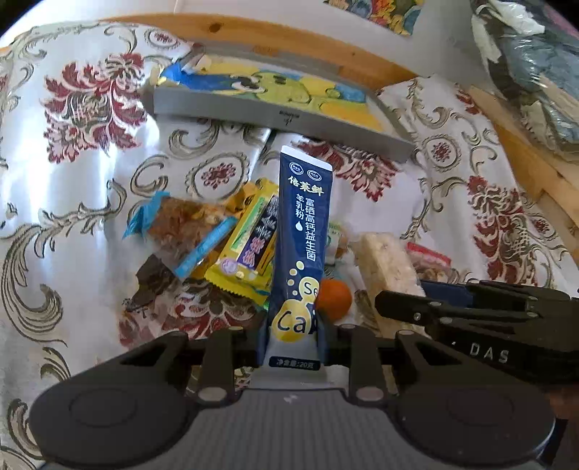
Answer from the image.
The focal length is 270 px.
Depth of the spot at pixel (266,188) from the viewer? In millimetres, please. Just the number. 238
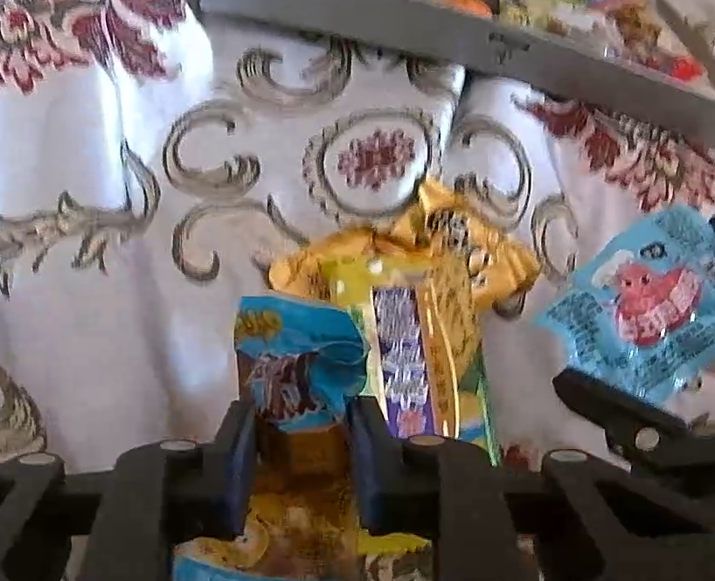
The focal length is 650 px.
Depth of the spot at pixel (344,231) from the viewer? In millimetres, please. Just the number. 259
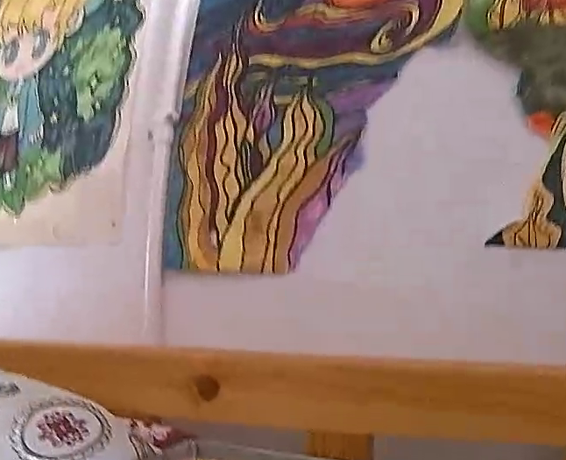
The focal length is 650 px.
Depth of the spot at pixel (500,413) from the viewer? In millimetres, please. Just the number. 425
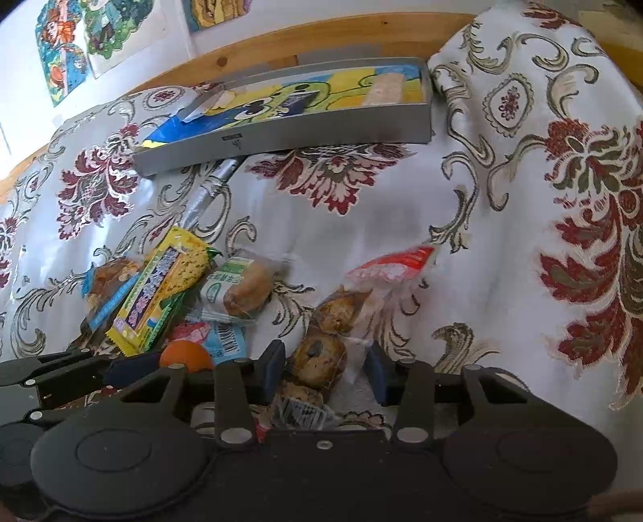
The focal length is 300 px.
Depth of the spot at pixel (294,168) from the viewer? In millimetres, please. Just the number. 250
